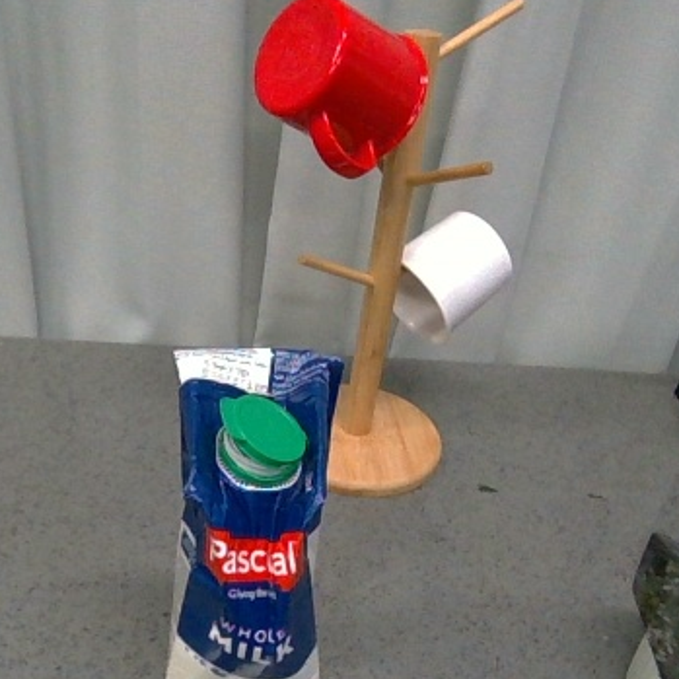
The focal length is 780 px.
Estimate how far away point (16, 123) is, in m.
0.617
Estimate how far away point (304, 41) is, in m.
0.394
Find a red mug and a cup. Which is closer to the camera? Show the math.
Red mug: pixel (345, 80), depth ≈ 38.8 cm
Cup: pixel (458, 265), depth ≈ 51.3 cm
Depths: 38.8 < 51.3
Answer: red mug
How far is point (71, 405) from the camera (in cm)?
62.4
